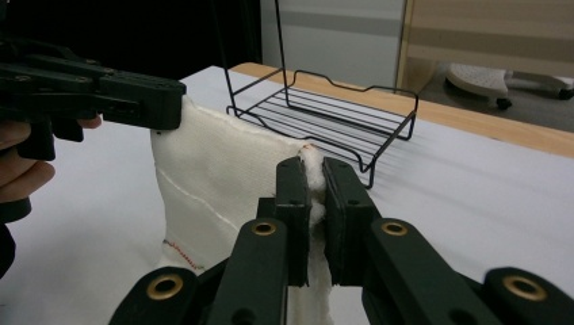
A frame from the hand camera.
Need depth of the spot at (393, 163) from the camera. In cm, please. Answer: About 34.1 centimetres from the camera.
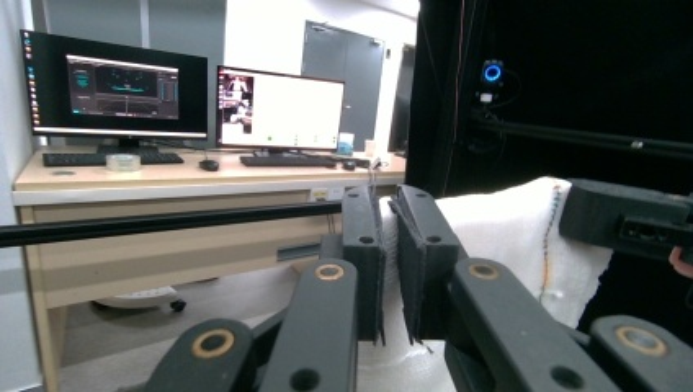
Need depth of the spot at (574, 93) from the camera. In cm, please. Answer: About 116.3 centimetres from the camera.
